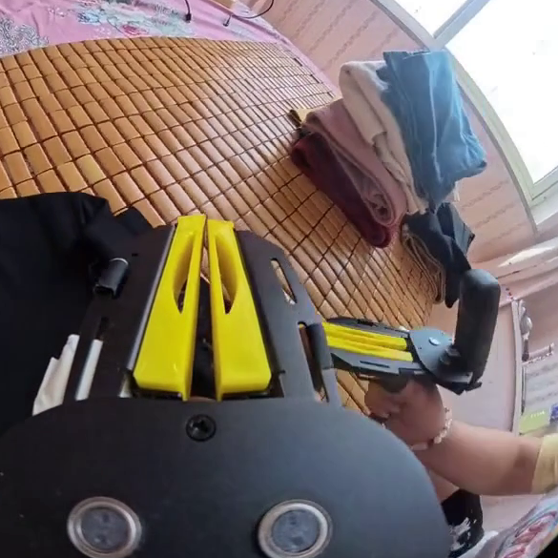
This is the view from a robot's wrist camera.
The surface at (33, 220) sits 160 millimetres from the camera.
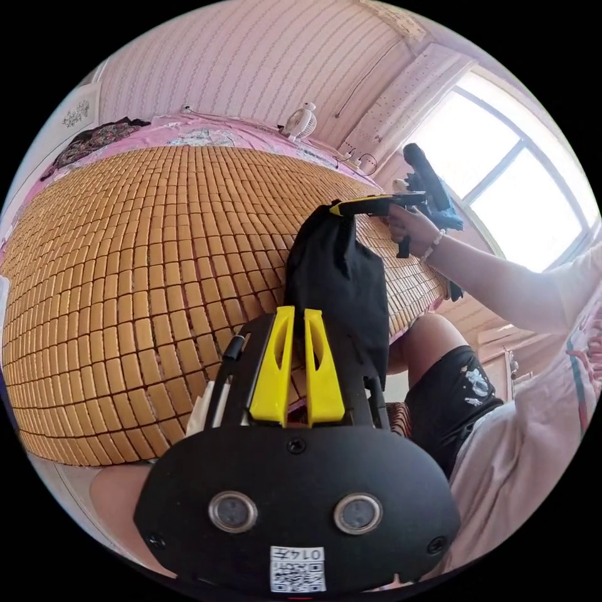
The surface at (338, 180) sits 687 millimetres from the camera.
